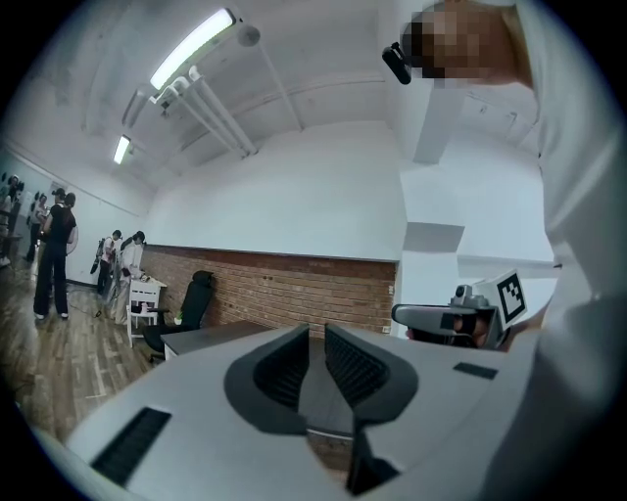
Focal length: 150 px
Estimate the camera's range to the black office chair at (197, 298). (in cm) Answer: 131.8 cm.
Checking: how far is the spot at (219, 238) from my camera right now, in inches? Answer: 58.3 in.
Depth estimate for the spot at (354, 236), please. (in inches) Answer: 42.5 in.
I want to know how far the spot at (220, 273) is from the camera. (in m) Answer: 1.535 m.
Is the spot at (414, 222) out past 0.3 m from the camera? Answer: Yep.
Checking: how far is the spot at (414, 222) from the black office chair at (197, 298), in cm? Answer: 207.2 cm.
